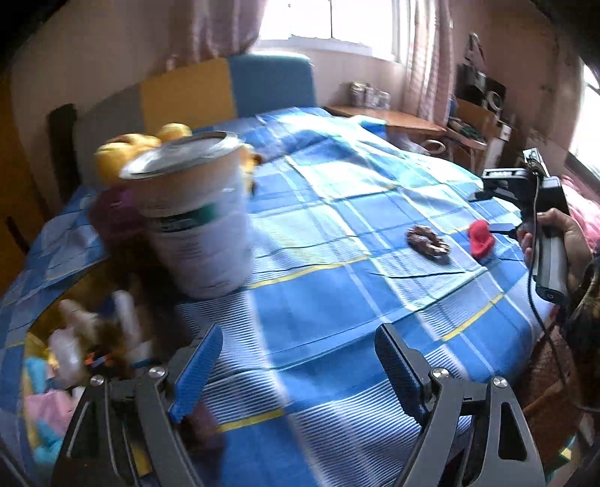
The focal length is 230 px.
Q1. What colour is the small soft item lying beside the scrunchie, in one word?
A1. Red

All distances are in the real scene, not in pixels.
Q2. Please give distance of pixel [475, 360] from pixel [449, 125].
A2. 1779 millimeters

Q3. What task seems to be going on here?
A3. Picking up small items from a bed

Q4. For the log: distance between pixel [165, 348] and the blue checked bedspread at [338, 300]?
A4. 192 millimeters

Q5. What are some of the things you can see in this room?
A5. There is a bed with a checked cover, a large tub, a scrunchie, a small red item, a hand-held device, curtains and a wooden table.

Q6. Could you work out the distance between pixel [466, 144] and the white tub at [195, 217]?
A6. 1832 millimeters

